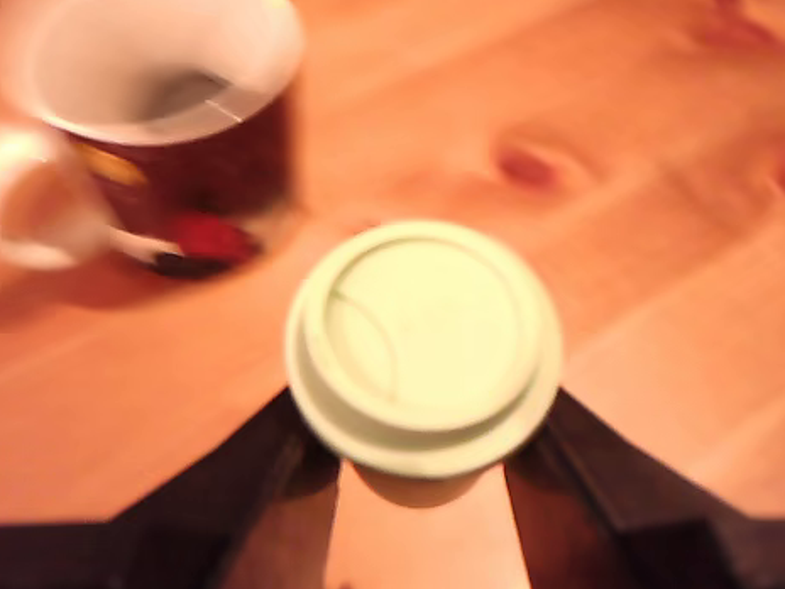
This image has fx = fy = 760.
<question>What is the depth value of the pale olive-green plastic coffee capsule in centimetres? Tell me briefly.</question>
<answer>Approximately 9.3 centimetres.</answer>
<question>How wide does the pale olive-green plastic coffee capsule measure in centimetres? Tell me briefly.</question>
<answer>3.5 centimetres, roughly.</answer>
